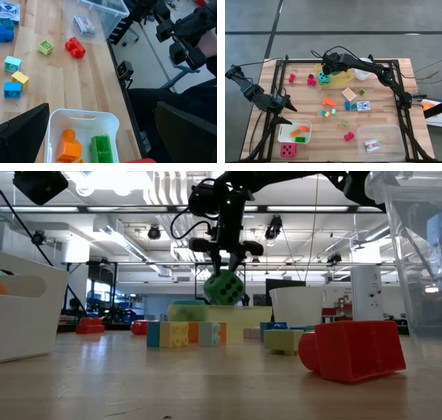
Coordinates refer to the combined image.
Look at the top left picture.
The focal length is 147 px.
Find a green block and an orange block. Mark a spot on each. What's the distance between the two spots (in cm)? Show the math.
Green block: pixel (101, 148), depth ≈ 29.4 cm
Orange block: pixel (68, 145), depth ≈ 24.3 cm
Gap in the image plane ≈ 6.7 cm
Depth gap = 29.4 − 24.3 = 5.1 cm
Straight-line distance = √(gap in the image plane² + depth gap²) = √(6.7² + 5.1²) = 8.4 cm
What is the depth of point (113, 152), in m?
0.284
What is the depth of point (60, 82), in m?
0.389
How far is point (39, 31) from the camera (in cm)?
46.8
